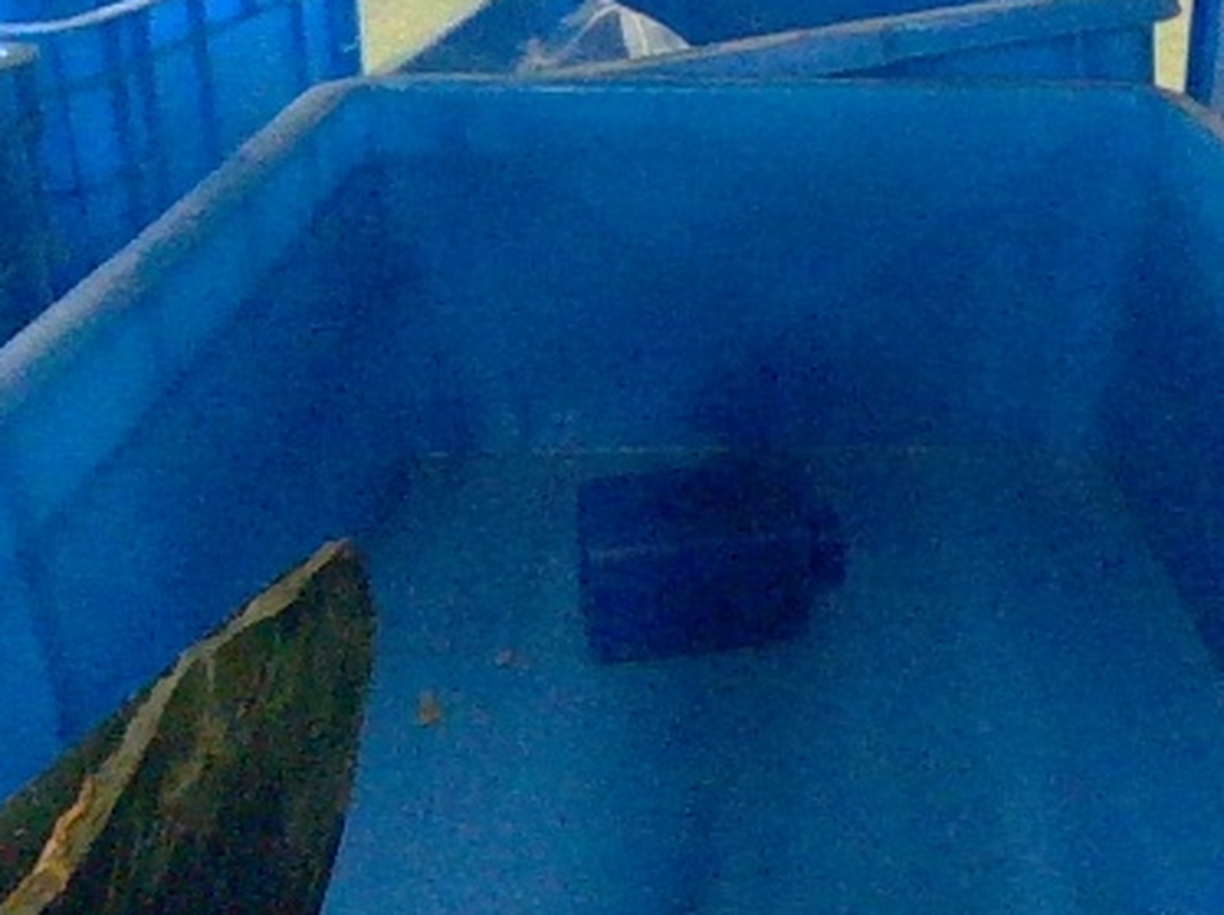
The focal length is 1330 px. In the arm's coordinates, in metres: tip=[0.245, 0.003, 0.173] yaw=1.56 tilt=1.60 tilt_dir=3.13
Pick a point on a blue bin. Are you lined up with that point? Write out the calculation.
Blue bin: pixel (1110, 726)
Going straight down, the gripper lands: below the picture
Gap right in the picture: about 0.085 m
Gap up in the picture: about 0.210 m
Picture right, in the arm's axes = (cos(yaw), sin(yaw)) = (cos(1.56), sin(1.56)) = (0.011, 1.000)
Picture up, in the arm's axes = (-sin(yaw), cos(yaw)) = (-1.000, 0.011)
Move = gap right * picture right + gap up * picture up = 0.085 * (0.011, 1.000) + 0.210 * (-1.000, 0.011) = (-0.209, 0.087) m
Goal = tip + move = (0.245, 0.003) + (-0.209, 0.087) = (0.036, 0.090) m
Length of the move = sqrt((-0.209)^2 + 0.087^2) = 0.226 m
Lined up (within 0.02 m)? 0.226 >= 0.02, so no
